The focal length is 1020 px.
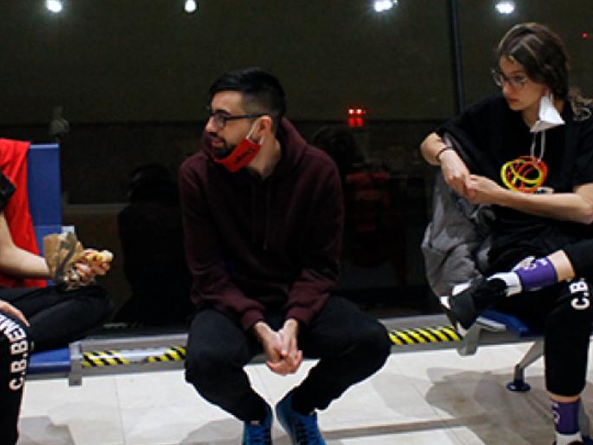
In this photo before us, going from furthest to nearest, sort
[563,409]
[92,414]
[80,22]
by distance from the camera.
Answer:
1. [80,22]
2. [92,414]
3. [563,409]

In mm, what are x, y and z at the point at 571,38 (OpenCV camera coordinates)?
(1335, -892, 4923)

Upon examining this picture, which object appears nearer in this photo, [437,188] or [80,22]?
[437,188]

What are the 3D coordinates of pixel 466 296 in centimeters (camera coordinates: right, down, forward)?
(50, 22, 299)

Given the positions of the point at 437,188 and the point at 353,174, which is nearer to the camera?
the point at 437,188

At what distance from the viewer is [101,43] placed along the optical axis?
14.6ft

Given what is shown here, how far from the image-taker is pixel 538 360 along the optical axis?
4.20 m

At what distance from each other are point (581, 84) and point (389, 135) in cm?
102

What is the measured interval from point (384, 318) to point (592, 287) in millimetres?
1814

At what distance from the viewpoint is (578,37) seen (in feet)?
16.1

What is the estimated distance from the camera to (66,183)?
14.6 ft

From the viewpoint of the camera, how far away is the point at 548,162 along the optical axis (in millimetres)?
3225

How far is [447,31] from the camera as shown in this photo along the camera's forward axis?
4769mm

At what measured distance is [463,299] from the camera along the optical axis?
118 inches

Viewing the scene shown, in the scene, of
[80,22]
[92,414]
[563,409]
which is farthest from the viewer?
[80,22]

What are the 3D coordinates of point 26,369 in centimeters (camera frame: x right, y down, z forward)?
(-72, 39, 271)

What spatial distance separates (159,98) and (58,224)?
4.13 feet

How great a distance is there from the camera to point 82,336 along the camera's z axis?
9.81 ft

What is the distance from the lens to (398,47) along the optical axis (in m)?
4.73

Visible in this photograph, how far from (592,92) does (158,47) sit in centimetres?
208

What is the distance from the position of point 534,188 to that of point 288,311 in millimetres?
884

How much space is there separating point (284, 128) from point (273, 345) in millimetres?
690
